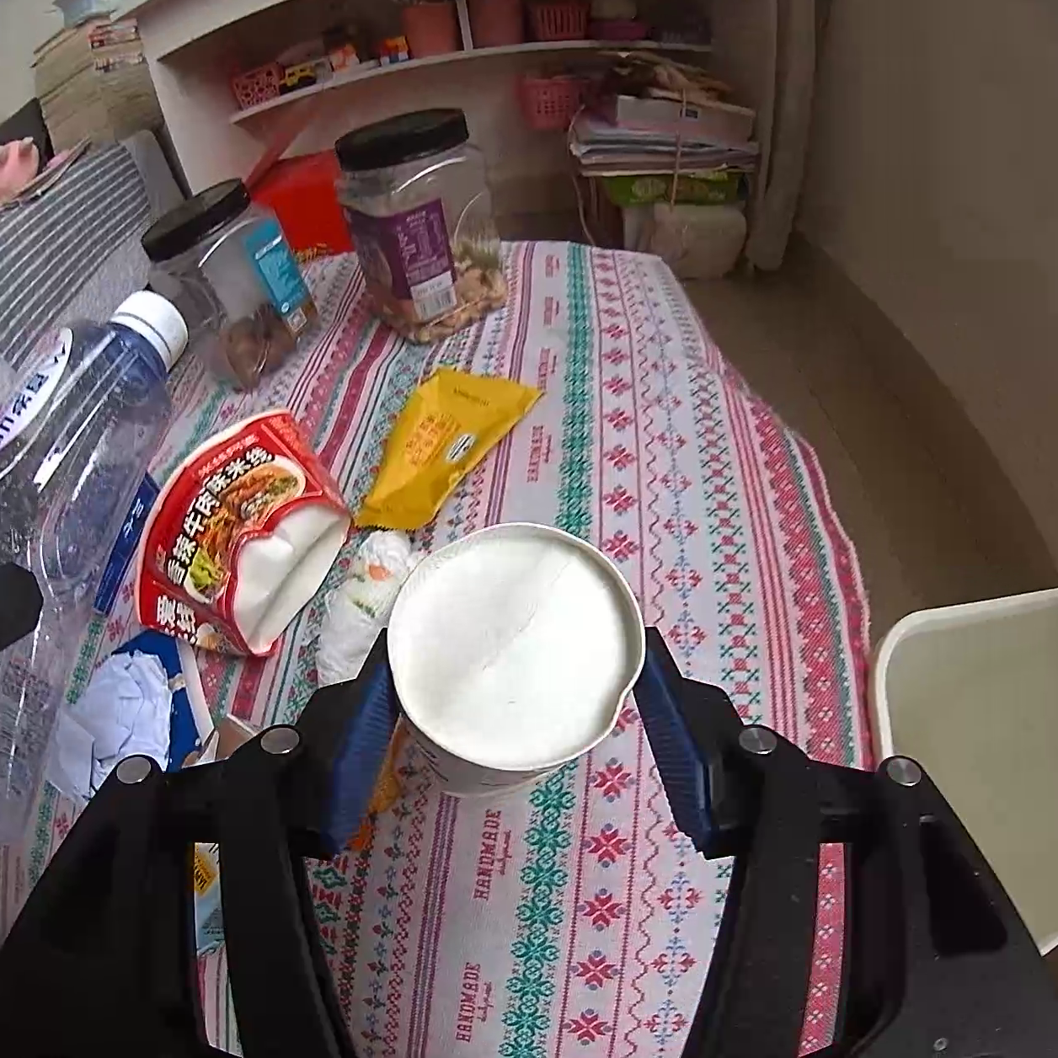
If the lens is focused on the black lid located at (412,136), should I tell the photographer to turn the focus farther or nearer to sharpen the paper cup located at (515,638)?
nearer
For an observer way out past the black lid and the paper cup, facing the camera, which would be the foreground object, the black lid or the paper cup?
the black lid
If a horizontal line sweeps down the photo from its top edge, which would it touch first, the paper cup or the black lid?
the black lid
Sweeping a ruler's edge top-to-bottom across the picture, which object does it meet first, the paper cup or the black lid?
the black lid
